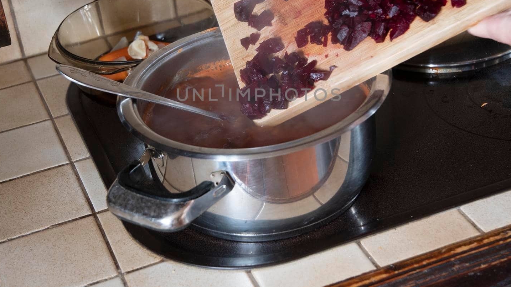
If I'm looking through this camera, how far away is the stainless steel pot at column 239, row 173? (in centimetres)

67.6 centimetres

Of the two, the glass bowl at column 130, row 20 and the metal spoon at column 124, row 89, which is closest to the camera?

the metal spoon

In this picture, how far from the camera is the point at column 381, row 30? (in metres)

0.735 metres

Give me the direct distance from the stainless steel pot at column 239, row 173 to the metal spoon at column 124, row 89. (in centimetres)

13.5 centimetres

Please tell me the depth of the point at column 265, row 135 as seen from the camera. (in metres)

0.756 metres

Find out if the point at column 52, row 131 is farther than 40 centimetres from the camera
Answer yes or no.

yes

